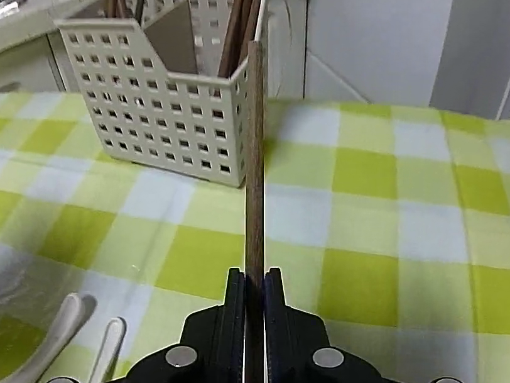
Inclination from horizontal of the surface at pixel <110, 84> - 88°
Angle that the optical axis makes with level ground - 47°
